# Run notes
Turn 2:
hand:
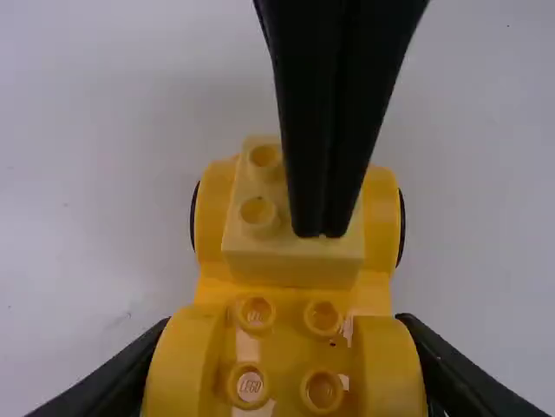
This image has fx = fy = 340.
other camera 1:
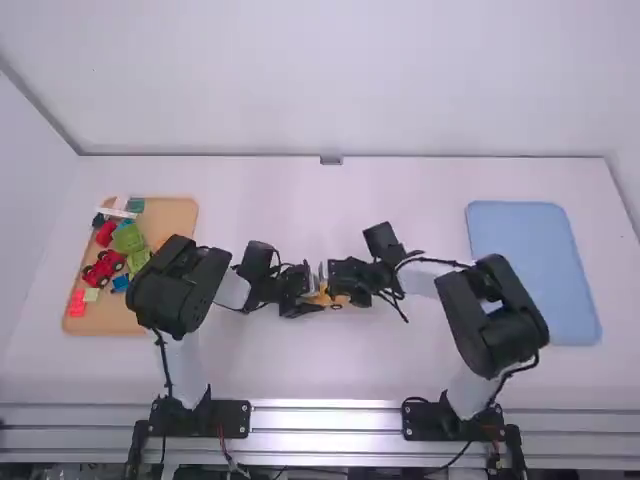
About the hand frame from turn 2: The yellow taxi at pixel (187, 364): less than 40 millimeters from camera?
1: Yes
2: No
2

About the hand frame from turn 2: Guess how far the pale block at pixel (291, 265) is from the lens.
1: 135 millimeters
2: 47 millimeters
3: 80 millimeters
3

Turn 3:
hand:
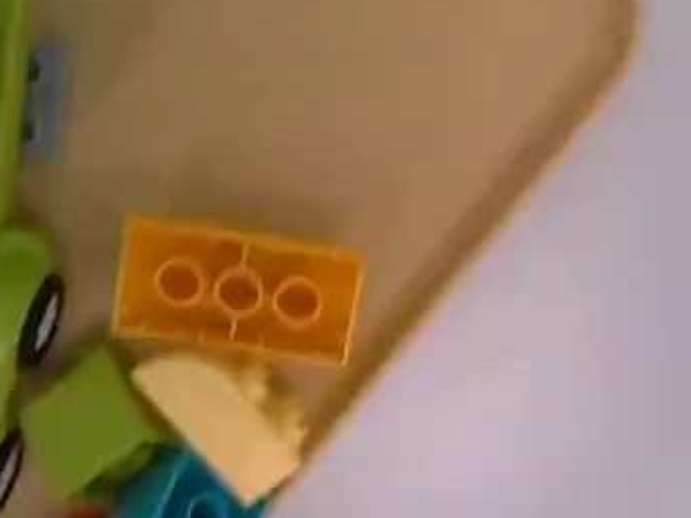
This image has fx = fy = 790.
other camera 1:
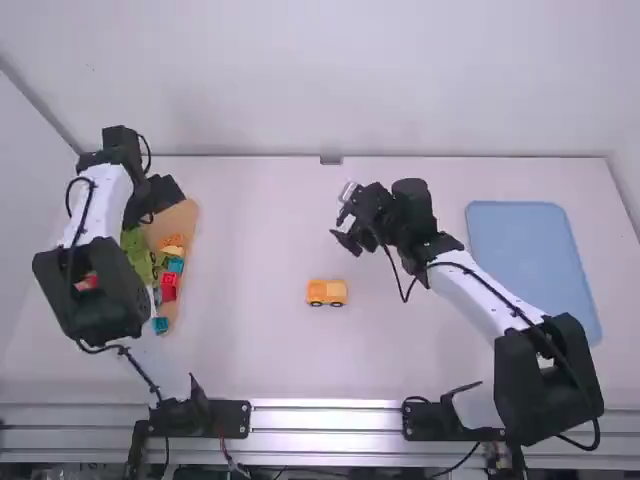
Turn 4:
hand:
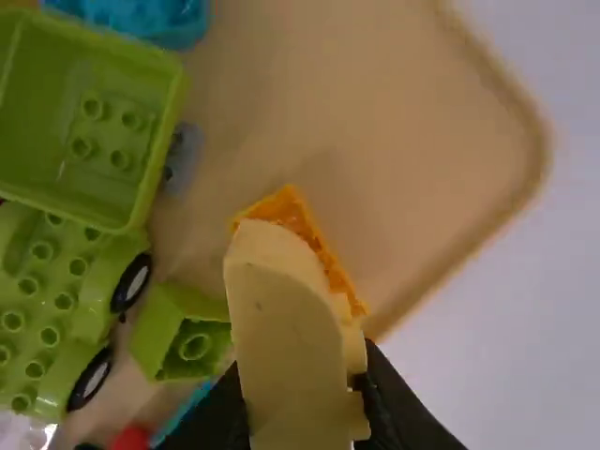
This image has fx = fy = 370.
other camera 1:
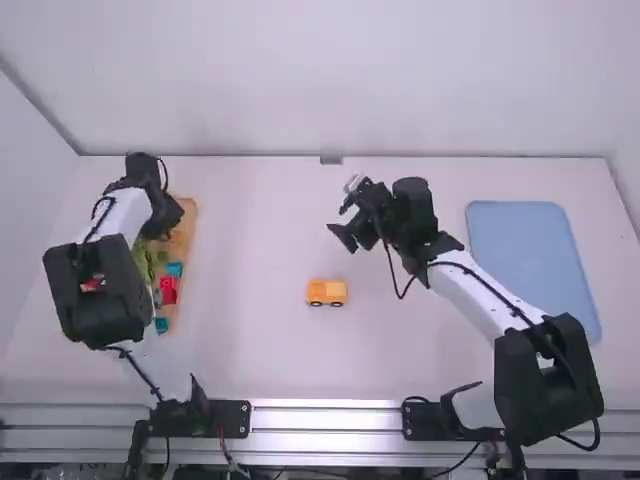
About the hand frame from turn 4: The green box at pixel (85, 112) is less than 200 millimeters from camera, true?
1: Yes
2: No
1

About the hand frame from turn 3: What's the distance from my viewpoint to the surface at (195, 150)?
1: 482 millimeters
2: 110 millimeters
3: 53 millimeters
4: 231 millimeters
4

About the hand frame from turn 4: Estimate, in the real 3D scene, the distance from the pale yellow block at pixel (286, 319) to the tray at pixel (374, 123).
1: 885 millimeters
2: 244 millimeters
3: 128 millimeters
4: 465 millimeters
3

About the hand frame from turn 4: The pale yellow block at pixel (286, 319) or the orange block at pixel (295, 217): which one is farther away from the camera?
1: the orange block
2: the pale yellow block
1

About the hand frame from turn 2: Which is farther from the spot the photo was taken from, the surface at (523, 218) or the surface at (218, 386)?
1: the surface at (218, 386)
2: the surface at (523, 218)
2

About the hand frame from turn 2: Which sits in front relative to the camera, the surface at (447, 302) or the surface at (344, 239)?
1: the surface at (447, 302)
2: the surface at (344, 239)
2

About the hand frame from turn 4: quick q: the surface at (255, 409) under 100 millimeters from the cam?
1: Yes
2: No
1

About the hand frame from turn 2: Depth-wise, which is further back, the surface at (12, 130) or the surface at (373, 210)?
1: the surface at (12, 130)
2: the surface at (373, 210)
1

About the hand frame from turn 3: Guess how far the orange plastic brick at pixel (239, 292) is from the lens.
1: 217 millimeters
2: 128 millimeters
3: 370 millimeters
1

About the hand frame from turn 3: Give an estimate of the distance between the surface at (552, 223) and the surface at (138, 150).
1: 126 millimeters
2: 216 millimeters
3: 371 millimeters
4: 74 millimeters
1

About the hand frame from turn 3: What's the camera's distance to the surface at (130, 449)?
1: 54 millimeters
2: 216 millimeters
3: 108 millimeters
2

